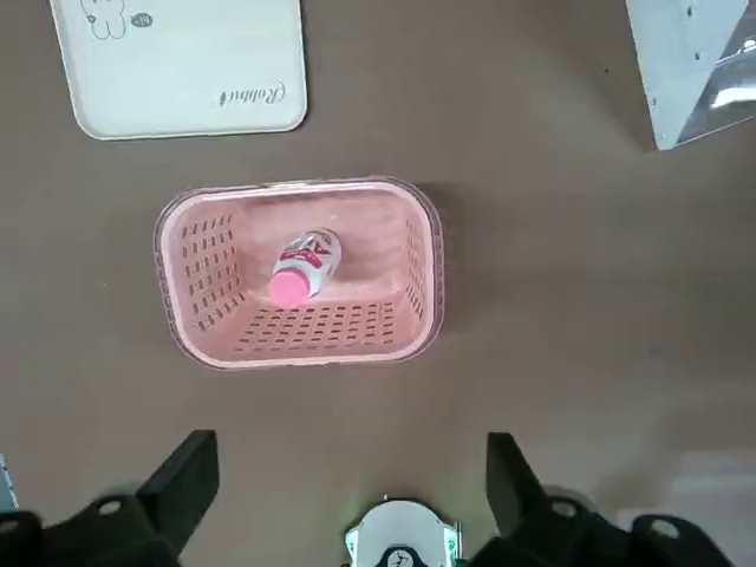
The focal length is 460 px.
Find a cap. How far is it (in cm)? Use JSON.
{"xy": [287, 288], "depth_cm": 44.8}
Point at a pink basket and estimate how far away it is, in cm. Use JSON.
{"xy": [219, 236], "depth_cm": 58.4}
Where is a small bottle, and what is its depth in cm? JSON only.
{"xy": [311, 259], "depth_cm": 49.0}
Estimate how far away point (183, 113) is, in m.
0.598
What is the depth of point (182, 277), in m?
0.501
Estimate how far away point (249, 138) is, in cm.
60.7
